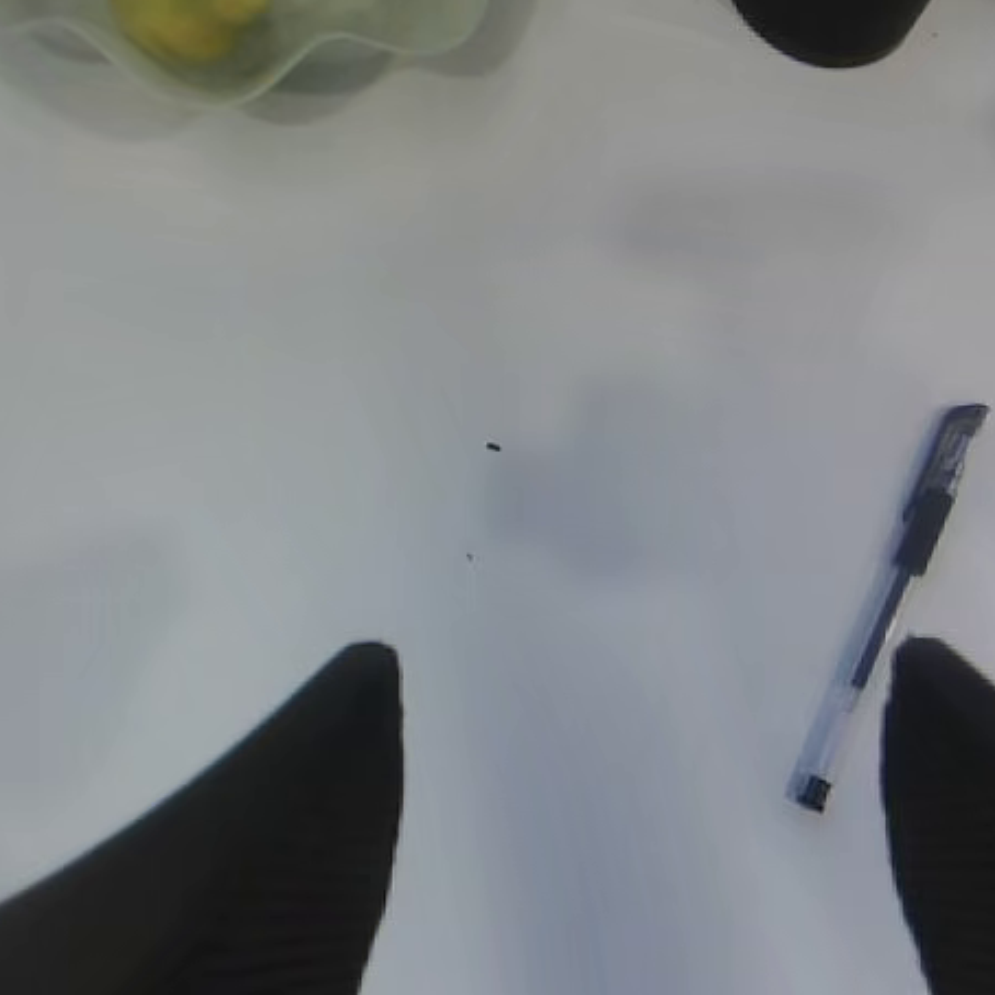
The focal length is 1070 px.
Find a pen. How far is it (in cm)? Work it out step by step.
Position in the image: (886, 603)
Opposite edges: (803, 807), (968, 404)
Size in pixels = √((968 - 803)² + (807 - 404)²) = 435 px
True size ≈ 14.7 cm
Distance from the camera = focal length × true size / size in pixels = 1070 × 14.7 / 435 = 36.2 cm
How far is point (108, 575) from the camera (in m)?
0.306
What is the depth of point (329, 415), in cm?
33.3
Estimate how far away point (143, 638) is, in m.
0.302
